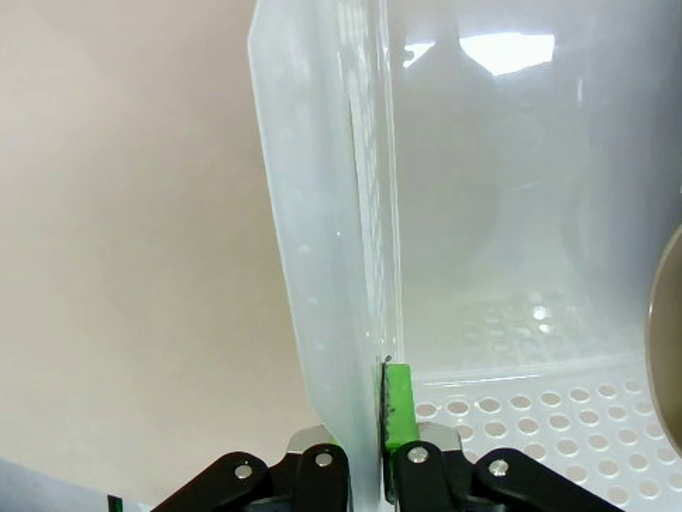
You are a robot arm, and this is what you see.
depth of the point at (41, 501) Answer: 2514 mm
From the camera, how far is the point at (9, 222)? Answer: 240 mm
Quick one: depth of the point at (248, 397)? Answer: 263 mm
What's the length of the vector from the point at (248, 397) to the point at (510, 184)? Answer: 172 mm
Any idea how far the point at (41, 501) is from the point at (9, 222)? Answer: 3208 mm
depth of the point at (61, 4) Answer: 178 mm
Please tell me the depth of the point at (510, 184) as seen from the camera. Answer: 183 mm
